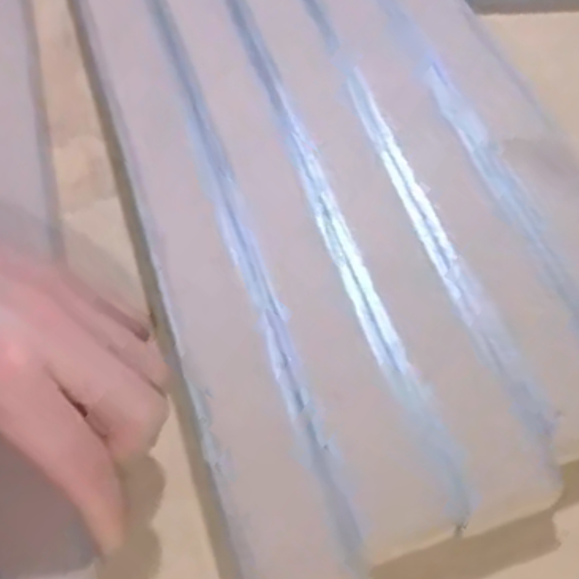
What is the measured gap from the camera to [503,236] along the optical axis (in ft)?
1.427

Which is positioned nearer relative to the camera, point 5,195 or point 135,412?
point 135,412

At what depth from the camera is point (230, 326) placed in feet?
1.389

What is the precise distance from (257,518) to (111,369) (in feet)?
0.282

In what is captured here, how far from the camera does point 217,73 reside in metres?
0.494

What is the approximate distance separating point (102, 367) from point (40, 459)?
0.122 ft

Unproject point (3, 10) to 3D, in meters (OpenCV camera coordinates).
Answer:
(-0.161, -0.158, 0.544)

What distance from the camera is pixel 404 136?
46.6cm

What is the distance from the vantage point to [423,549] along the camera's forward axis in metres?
0.383

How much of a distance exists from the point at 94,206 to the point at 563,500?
0.840 ft

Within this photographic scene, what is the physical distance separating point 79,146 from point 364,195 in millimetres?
151

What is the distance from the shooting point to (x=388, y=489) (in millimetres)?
395

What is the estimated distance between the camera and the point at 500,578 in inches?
14.90

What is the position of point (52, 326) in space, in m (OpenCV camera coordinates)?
(-0.084, 0.013, 0.355)

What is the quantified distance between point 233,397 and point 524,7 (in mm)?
295

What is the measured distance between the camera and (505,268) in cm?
42.7

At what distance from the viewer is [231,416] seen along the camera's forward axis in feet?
1.343

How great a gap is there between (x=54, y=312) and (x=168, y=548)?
0.102 m

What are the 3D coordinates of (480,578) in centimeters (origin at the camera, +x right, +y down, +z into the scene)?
(7.3, 10.9, 37.9)
